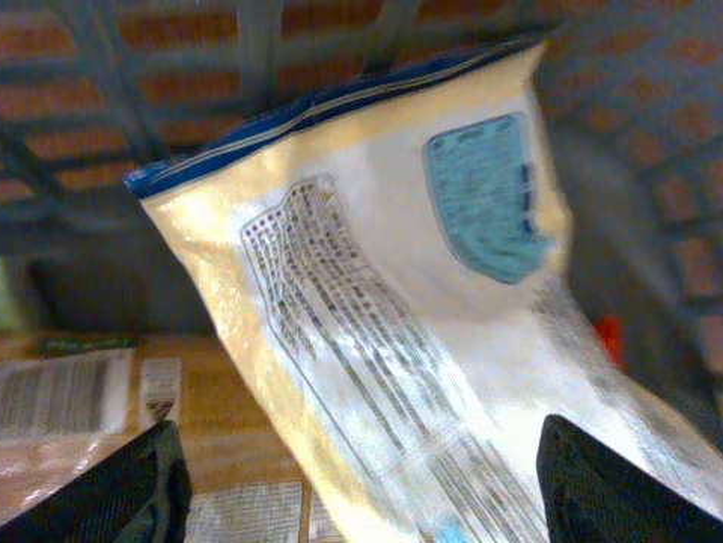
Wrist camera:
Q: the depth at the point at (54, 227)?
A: 17.9 cm
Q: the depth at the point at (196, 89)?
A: 13.4 cm
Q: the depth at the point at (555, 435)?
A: 8.7 cm
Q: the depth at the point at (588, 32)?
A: 16.2 cm
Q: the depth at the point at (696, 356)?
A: 22.9 cm
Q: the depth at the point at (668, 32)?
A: 16.4 cm
